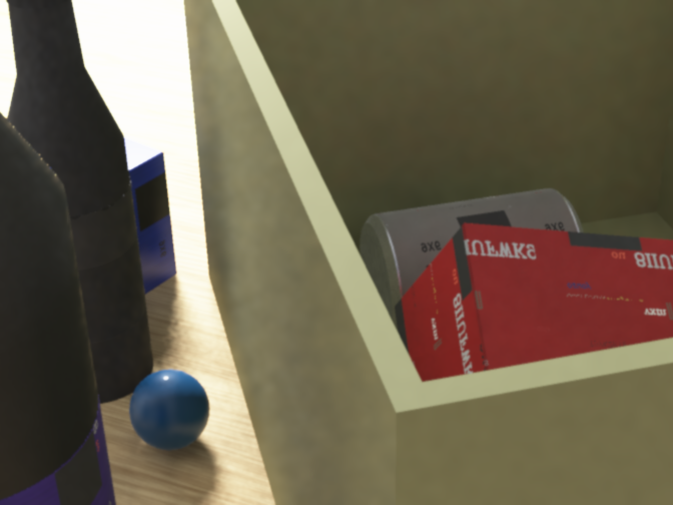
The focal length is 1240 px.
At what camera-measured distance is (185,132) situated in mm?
910

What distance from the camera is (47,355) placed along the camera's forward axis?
1.200ft

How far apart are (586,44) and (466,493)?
448 mm

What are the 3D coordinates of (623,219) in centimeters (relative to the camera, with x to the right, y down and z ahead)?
(18.3, -2.1, 79.0)

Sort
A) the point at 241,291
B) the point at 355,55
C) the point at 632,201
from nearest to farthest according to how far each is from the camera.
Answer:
the point at 241,291 → the point at 355,55 → the point at 632,201

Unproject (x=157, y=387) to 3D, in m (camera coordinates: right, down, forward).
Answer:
(-0.087, 0.065, 0.602)

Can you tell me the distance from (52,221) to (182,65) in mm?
670

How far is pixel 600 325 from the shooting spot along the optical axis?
44.9cm

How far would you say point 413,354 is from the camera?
48.5cm

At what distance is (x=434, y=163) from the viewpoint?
737mm

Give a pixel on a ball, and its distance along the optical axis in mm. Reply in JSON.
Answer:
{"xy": [169, 409], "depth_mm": 597}

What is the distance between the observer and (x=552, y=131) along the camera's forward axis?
2.446ft

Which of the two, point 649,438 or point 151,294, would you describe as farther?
point 151,294

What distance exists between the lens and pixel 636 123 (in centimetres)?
75.7

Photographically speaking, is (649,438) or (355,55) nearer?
(649,438)

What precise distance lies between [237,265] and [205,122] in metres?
0.09

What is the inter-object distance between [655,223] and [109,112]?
0.37 meters

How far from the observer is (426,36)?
0.69m
